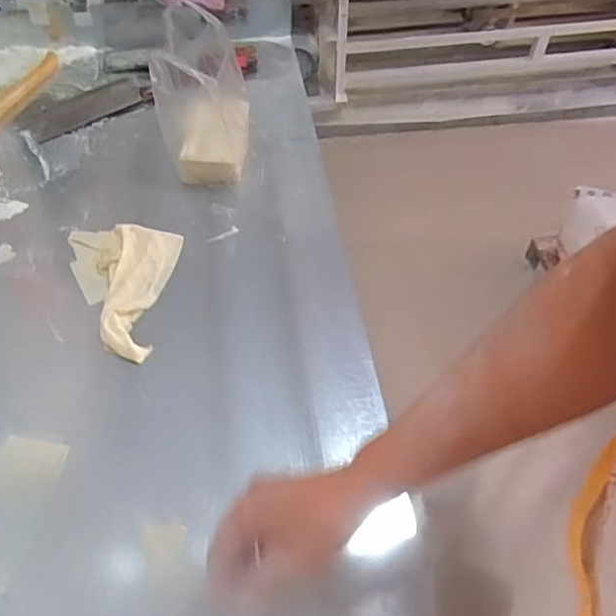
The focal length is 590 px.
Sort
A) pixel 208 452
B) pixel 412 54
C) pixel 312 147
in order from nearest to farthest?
pixel 208 452
pixel 312 147
pixel 412 54

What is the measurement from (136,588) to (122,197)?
56.8 cm

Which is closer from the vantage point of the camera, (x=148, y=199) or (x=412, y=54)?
(x=148, y=199)

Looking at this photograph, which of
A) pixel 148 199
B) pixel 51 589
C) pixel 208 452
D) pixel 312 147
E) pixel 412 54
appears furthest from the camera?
pixel 412 54

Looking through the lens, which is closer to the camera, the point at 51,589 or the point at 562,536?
the point at 562,536

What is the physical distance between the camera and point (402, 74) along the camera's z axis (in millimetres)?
2548

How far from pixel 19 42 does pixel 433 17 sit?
80.23 inches

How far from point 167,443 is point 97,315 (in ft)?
0.708

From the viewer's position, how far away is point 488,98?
2.711m

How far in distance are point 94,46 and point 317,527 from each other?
1.106 metres

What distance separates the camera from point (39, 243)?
0.859 meters

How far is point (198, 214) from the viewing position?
2.932 feet

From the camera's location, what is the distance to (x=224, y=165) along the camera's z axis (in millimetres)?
897

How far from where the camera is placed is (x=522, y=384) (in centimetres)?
40.3

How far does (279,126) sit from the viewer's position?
1.030 m

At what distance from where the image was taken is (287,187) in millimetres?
949

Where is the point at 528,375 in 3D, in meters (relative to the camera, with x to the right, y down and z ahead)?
(0.145, 0.043, 0.400)

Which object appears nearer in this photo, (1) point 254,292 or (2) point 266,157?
(1) point 254,292

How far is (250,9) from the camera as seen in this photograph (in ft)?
3.820

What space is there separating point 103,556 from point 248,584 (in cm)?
22.1

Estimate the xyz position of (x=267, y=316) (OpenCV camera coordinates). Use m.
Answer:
(-0.055, 0.011, 0.793)

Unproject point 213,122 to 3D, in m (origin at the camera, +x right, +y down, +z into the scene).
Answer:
(-0.145, -0.284, 0.878)

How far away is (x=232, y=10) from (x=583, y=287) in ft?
3.380
